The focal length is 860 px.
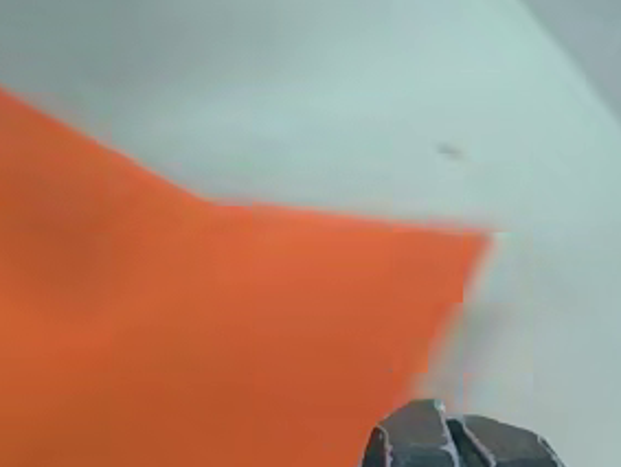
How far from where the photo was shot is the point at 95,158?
0.17 m

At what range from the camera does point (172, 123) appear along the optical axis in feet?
0.61

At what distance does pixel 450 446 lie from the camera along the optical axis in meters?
0.08

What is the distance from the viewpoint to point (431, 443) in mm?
76

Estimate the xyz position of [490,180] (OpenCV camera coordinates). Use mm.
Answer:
(42, -12, 200)

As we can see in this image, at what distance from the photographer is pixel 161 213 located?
0.17 metres

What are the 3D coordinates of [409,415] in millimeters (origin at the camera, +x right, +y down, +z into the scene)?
(10, 18, 83)

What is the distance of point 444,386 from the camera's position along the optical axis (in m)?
0.16

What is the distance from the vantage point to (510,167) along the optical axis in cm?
20.4

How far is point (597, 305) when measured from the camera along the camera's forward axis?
187mm

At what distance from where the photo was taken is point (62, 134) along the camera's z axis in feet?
0.58

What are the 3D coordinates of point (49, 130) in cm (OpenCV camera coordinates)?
(-5.0, -2.0, 17.5)
